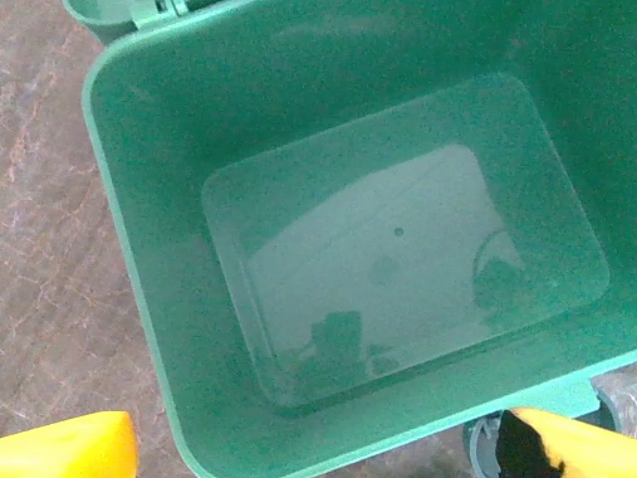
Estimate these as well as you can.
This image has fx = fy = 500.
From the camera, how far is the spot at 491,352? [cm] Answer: roughly 24.6 cm
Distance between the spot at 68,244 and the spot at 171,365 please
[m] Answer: roughly 0.170 m
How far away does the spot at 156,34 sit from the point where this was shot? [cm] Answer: roughly 17.1 cm
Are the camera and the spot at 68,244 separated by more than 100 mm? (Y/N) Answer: Y
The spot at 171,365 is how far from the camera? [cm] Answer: roughly 15.5 cm
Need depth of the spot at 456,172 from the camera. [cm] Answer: roughly 28.3 cm
